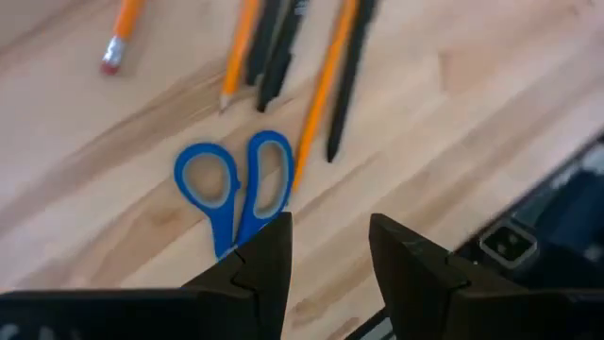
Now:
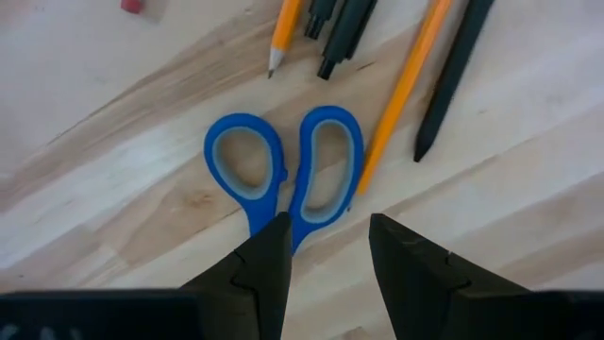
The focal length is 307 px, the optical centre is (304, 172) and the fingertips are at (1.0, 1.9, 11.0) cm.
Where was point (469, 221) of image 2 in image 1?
[368, 199]
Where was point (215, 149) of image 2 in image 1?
[184, 172]
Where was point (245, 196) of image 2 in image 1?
[210, 207]
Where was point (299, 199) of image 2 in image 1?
[251, 203]
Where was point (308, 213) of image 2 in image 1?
[259, 212]
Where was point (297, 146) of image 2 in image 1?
[245, 163]
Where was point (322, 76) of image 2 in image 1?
[260, 110]
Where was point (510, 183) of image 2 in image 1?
[390, 168]
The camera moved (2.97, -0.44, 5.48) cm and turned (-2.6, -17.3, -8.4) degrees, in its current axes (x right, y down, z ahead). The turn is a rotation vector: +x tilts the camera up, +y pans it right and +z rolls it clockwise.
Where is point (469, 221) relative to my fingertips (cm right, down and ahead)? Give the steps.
In image 1: (368, 199)
Lens distortion: small
Without the rotation = (368, 199) rotated by (2.6, 17.3, 8.4) degrees = (469, 205)
Parallax in y = 205 - 221 = -16 px
Pixels from centre = 205 - 172 = 33 px
Depth = (focal length × move down - pixels from centre × move ahead) / parallax = (307 × (-0.44) - 33 × 5.48) / (-16) = (-135.08 - 180.84) / (-16) = -315.92 / (-16) = 19.7 cm
Right of the camera = (x - centre x) × depth / focal length = (469 - 304) × 19.7 / 307 = 10.6 cm
Down from the camera = (y - centre y) × depth / focal length = (221 - 172) × 19.7 / 307 = 3.1 cm
Offset = (right, down, depth) - fingertips = (10.6, 3.1, 19.7) - (1.0, 1.9, 11.0) = (9.6, 1.2, 8.7) cm
If I closed now, would that point be between the fingertips? no
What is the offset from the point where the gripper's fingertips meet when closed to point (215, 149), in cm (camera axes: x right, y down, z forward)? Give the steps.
In image 1: (184, 172)
Lens distortion: small
Without the rotation = (184, 172) rotated by (2.6, 17.3, 8.4) degrees = (284, 149)
Parallax in x = 284 - 215 = 69 px
Pixels from centre = 284 - 304 = -20 px
Depth = (focal length × move right - pixels from centre × move ahead) / parallax = (307 × 2.97 - (-20) × 5.48) / 69 = (911.79 - (-109.6)) / 69 = 1021.39 / 69 = 14.8 cm
Right of the camera = (x - centre x) × depth / focal length = (215 - 304) × 14.8 / 307 = -4.3 cm
Down from the camera = (y - centre y) × depth / focal length = (149 - 172) × 14.8 / 307 = -1.1 cm
Offset = (right, down, depth) - fingertips = (-4.3, -1.1, 14.8) - (1.0, 1.9, 11.0) = (-5.3, -3.0, 3.8) cm
If I closed now, would that point be between the fingertips? no
